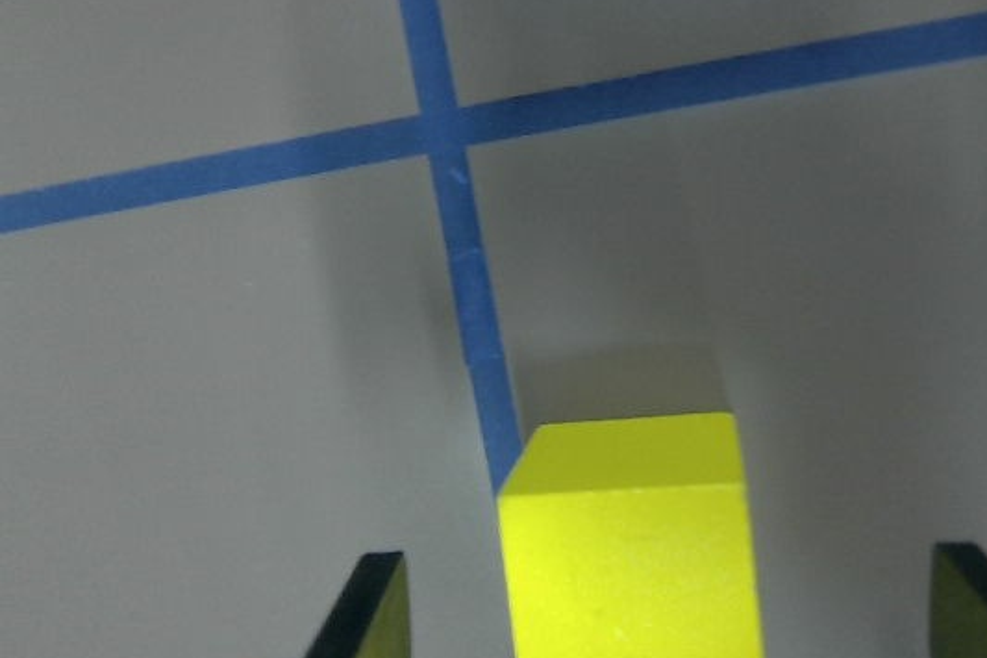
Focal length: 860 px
Checking: how far is the yellow block @ <630, 571> from my camera right now? Tell me briefly.
Roughly 16.4 cm.
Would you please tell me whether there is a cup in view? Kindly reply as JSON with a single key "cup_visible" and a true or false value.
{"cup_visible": false}
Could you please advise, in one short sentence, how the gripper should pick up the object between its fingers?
Center the open fingers around it, lower them along its sides, and close gently.
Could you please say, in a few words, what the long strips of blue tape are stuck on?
On a plain grey surface.
